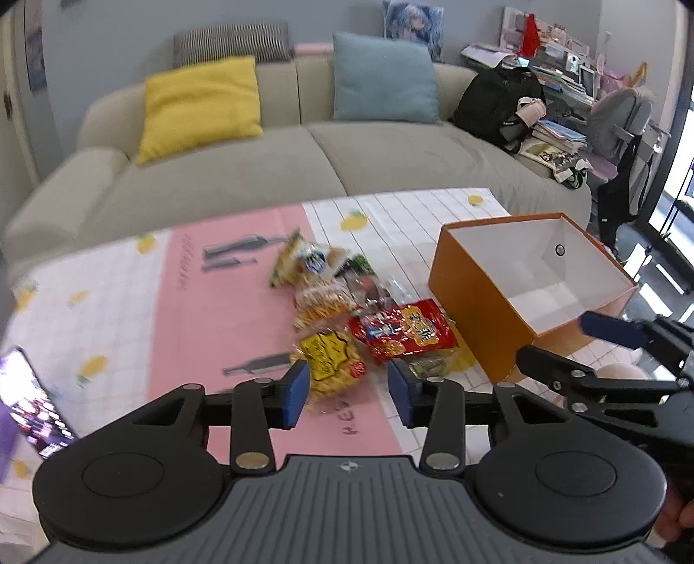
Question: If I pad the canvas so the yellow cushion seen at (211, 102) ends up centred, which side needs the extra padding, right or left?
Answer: left

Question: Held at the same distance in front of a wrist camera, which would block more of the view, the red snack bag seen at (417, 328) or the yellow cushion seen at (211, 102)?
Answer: the yellow cushion

